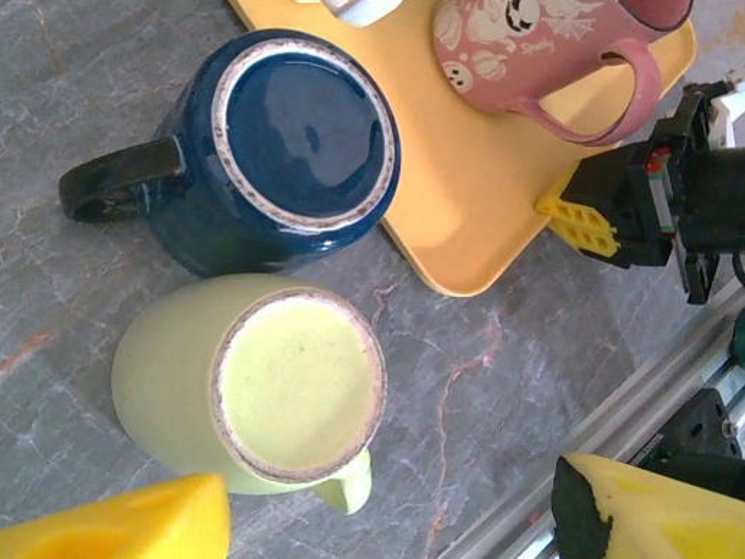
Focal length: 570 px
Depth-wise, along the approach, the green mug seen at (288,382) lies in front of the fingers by 6.8 centimeters.
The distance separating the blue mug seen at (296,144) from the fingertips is 13.7 centimeters.
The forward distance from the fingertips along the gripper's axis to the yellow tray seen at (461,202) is 25.9 centimeters.
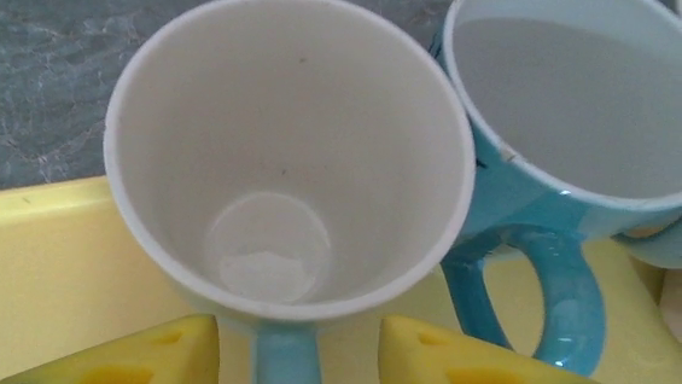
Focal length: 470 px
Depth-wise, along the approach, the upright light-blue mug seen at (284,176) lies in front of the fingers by 8.3 centimeters.
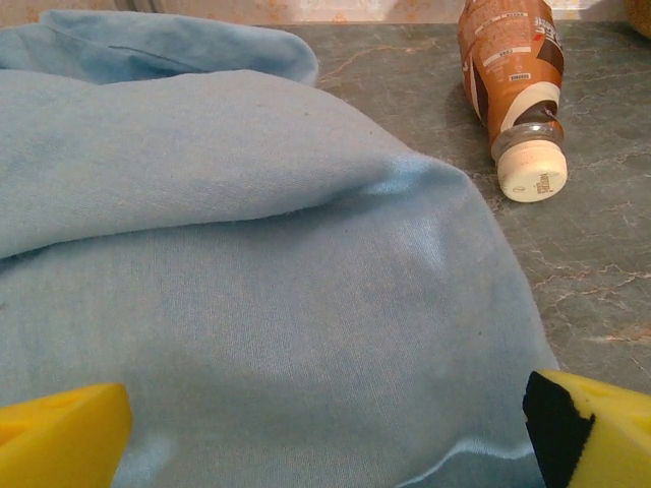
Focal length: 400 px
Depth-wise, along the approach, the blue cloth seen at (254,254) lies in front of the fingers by 2.1 centimeters.
